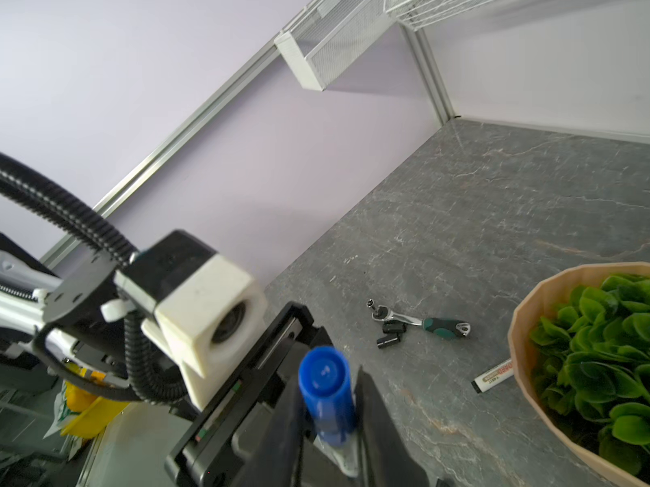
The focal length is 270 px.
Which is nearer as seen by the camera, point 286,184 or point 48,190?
point 48,190

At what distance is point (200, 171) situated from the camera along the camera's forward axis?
2.059 ft

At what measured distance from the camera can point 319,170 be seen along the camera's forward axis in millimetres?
700

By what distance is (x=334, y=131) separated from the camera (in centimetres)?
67.3

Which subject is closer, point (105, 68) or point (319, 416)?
point (319, 416)

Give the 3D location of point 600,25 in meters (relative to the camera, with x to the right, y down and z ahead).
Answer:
(0.369, -0.275, 0.352)

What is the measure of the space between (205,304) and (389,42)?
730 millimetres

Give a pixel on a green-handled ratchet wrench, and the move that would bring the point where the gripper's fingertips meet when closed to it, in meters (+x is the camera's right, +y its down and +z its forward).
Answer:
[427, 323], offset (0.146, 0.058, 0.294)

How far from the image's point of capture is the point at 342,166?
0.71 metres

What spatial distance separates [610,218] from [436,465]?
1.156 feet

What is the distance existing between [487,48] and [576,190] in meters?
0.31

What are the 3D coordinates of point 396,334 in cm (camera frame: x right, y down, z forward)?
(10.9, 12.8, 41.8)

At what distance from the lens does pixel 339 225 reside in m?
0.72

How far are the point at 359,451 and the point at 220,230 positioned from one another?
679 mm

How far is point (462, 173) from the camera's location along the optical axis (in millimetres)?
556

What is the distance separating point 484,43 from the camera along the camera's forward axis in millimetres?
515

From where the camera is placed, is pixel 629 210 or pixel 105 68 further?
pixel 105 68

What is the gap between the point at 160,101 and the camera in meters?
0.55
